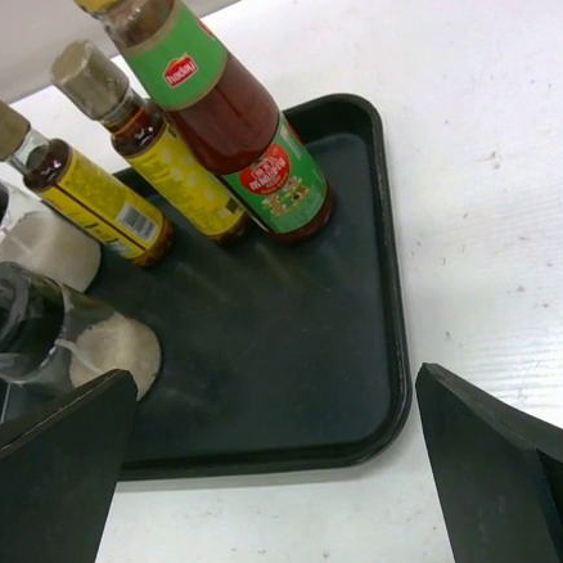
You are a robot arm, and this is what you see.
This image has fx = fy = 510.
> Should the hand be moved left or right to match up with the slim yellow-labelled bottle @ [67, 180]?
Confirmed: left.
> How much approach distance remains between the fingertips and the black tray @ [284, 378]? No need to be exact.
Roughly 8 cm ahead of the tips.
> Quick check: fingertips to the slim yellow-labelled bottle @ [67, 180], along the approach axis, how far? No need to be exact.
That'd be 18 cm.
